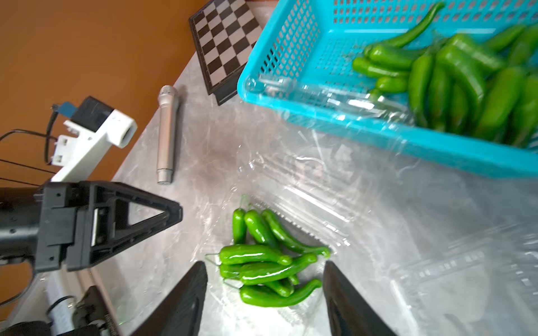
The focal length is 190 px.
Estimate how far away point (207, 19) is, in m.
0.498
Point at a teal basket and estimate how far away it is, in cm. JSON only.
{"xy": [316, 33], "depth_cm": 35.4}
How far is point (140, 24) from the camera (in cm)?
46.1
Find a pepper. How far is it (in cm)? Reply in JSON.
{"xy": [288, 240], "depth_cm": 25.7}
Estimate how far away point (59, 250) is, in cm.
14.9
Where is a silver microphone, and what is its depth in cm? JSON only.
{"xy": [169, 98], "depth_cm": 44.9}
